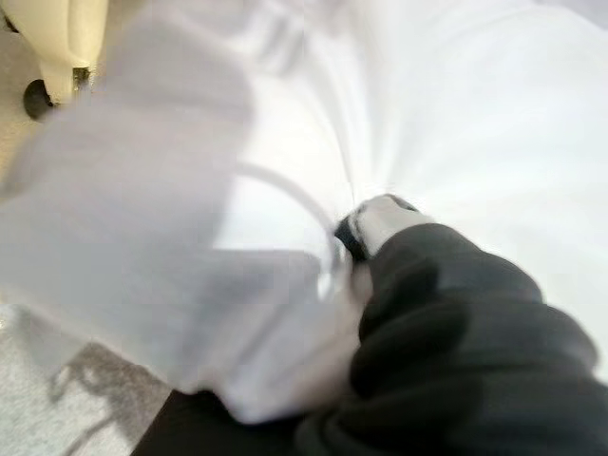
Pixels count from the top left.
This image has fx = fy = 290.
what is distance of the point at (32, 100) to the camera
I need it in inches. 16.1 inches
